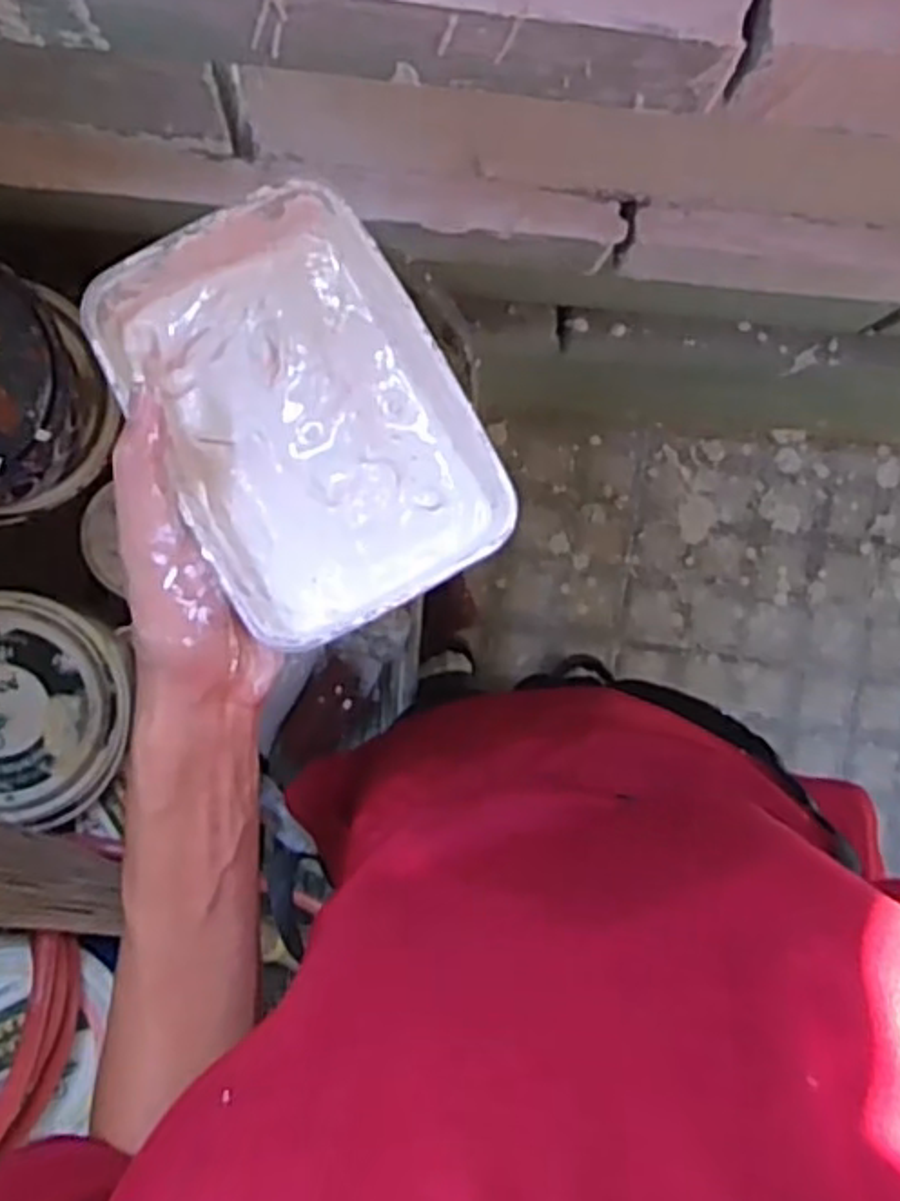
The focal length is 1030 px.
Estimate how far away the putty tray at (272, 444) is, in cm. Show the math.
Endpoints: (195, 222), (405, 605)
True span ≈ 17.4 cm
Span in pixels = √((405 − 195)² + (605 − 222)²) = 437 px
Depth = focal length × true span / span in pixels = 1030 × 17.4 / 437 = 41.0 cm
